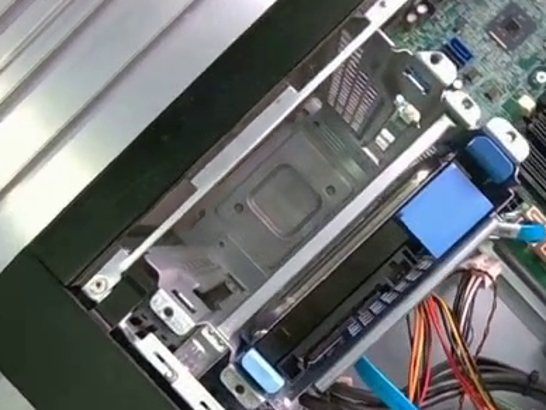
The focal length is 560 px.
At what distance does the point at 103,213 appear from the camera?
176 millimetres

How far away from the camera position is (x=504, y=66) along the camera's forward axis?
33.1 centimetres

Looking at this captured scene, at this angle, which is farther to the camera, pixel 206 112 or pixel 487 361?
pixel 487 361

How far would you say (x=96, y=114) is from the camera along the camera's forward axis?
0.357 meters

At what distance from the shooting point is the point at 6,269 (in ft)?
0.579

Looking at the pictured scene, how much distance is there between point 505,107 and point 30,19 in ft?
0.976

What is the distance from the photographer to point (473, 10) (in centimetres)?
33.4

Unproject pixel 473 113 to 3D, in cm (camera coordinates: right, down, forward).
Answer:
(6.7, -3.0, 18.9)

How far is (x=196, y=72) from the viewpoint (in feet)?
1.170

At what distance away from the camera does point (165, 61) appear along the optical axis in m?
0.358

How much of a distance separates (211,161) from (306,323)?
6.4 cm

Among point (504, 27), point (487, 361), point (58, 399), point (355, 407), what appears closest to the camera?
point (58, 399)

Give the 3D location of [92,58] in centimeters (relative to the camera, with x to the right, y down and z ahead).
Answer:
(-11.4, -9.2, 36.0)

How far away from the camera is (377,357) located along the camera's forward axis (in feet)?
1.097

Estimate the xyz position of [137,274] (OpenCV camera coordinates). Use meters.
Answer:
(-0.044, 0.022, 0.179)

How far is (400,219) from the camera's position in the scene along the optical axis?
0.189 m

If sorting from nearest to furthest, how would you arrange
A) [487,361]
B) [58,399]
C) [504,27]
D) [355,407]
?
[58,399] < [355,407] < [487,361] < [504,27]

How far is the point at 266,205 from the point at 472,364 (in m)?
0.151

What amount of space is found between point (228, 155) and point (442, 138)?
0.074 meters

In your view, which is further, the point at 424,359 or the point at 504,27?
the point at 504,27

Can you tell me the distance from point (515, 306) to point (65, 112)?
304mm

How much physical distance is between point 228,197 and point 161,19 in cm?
12.1

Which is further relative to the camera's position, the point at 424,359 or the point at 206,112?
the point at 424,359
